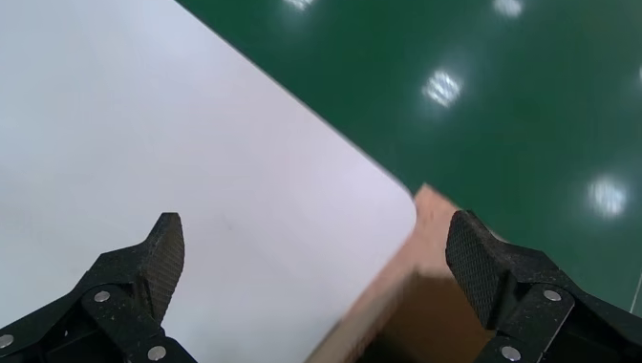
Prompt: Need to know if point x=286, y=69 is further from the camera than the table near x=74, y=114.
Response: yep

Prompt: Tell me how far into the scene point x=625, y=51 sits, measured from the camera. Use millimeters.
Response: 735mm

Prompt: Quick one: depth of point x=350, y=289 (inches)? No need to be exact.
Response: 19in

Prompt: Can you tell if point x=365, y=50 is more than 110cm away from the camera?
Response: nope

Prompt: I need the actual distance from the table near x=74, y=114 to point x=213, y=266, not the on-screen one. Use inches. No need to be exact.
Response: 10in

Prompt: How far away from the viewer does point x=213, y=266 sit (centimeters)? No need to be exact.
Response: 46cm

